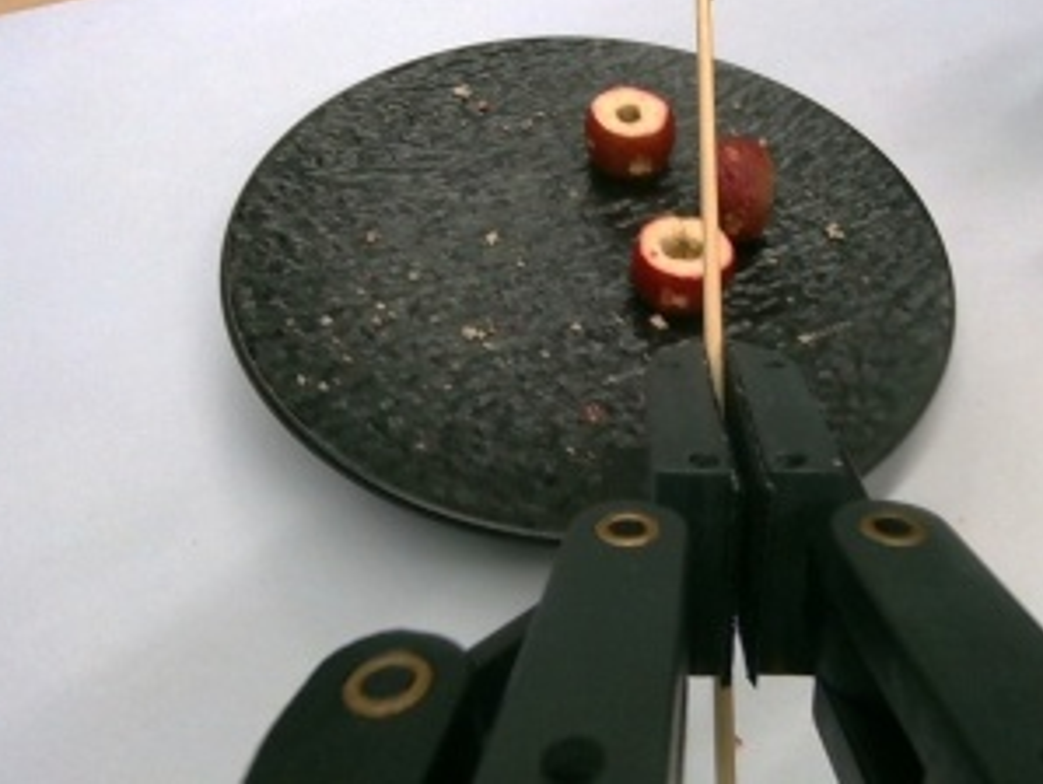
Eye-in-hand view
Give me the width of the fruit at pixel 628,113, please.
a: 129 millimeters
b: 61 millimeters
c: 13 millimeters
d: 28 millimeters
d
The fruit at pixel 628,113 — depth?
a: 970 millimeters
b: 496 millimeters
c: 253 millimeters
d: 1899 millimeters
c
